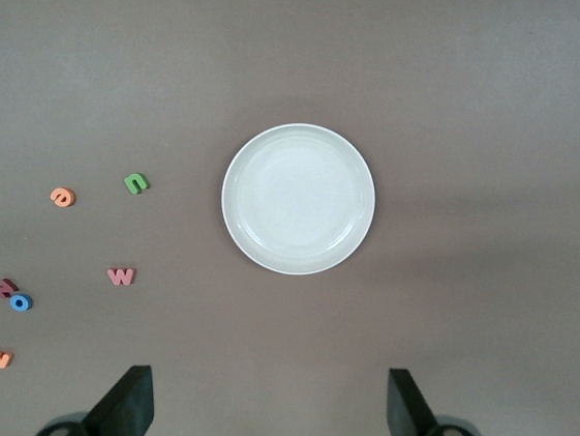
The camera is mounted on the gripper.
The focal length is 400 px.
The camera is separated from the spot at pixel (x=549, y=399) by 60 cm.
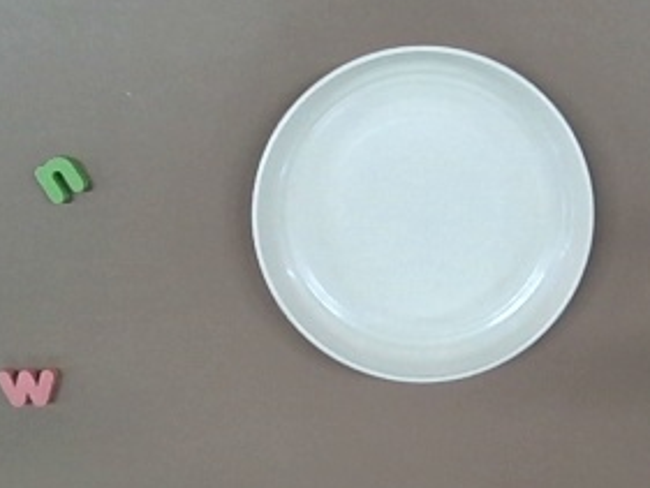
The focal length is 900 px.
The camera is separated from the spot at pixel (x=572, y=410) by 56 cm.
